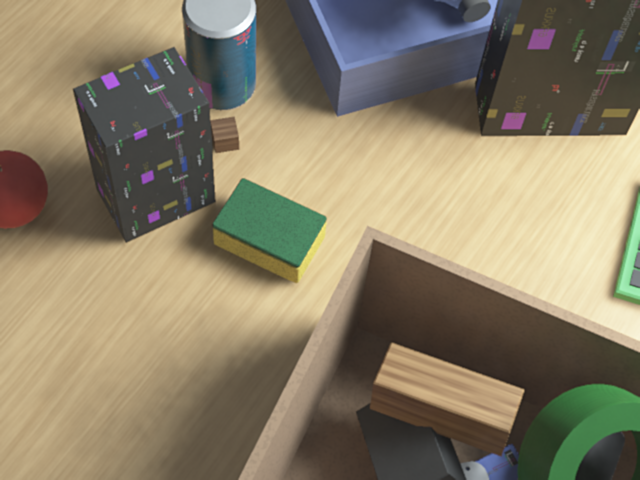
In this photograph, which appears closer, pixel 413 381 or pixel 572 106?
pixel 413 381

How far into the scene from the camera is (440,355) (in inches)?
40.18

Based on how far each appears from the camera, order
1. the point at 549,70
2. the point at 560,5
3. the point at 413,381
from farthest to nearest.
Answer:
the point at 549,70 → the point at 560,5 → the point at 413,381

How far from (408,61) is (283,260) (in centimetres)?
23.1

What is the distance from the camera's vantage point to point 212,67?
108.5 centimetres

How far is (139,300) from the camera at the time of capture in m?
1.053

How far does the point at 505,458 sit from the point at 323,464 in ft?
0.493

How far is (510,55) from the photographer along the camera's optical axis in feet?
3.398

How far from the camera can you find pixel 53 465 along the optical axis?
980 millimetres

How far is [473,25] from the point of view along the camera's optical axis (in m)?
1.210

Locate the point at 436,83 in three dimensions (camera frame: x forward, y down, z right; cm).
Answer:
(116.7, -15.4, 11.4)

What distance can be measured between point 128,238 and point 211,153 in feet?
0.387

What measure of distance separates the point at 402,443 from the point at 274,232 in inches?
9.13

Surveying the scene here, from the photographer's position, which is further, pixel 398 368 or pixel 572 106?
pixel 572 106

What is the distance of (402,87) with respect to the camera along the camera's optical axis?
1.150 m

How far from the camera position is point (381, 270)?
3.075 feet

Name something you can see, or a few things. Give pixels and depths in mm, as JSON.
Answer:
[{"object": "sponge", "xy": [269, 230], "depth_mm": 1049}, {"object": "block", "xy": [225, 134], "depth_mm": 1112}]

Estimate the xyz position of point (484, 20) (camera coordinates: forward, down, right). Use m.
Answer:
(1.214, -0.224, 0.168)
